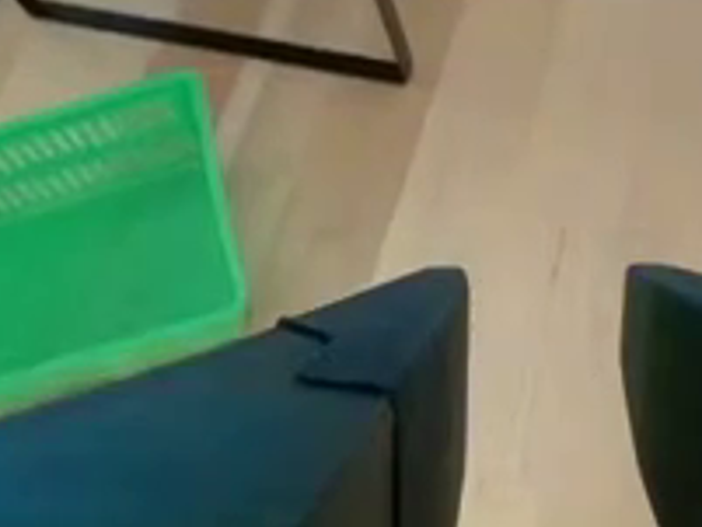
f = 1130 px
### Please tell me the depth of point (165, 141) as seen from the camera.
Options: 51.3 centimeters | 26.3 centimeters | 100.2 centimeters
51.3 centimeters

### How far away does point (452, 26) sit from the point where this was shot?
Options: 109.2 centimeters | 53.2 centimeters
53.2 centimeters

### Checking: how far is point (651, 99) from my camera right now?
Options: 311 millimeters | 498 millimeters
498 millimeters

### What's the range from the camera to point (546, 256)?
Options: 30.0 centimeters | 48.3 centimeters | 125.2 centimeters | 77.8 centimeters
48.3 centimeters

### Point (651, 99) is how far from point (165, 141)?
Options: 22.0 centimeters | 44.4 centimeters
22.0 centimeters

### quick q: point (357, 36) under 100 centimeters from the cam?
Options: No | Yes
Yes

